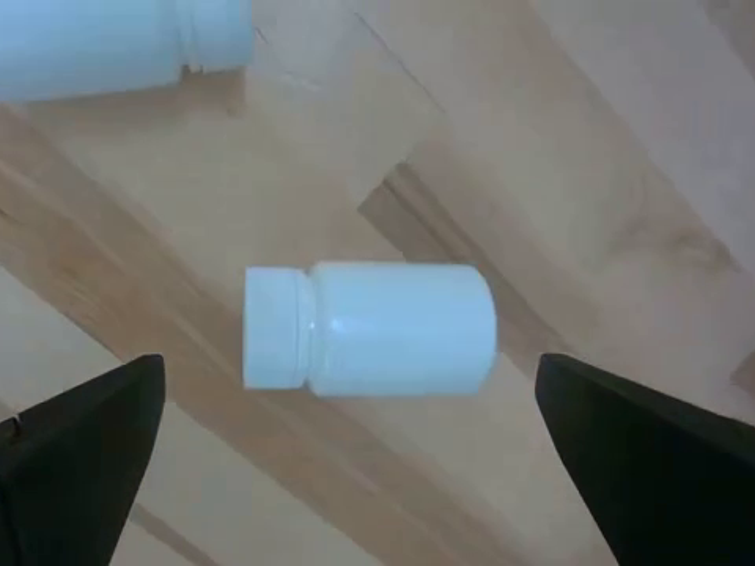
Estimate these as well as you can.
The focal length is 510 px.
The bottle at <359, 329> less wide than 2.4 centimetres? No.
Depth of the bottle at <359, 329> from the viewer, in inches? Maybe 5.4 inches.
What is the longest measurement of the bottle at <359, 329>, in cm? Looks like 6.9 centimetres.
